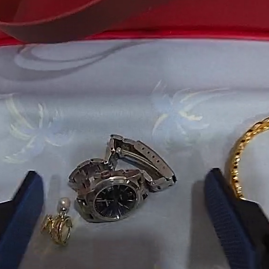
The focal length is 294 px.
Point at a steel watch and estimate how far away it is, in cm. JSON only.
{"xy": [118, 187], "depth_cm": 12.0}
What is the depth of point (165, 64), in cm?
17.0
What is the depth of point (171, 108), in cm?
15.1
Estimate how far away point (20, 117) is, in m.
0.164
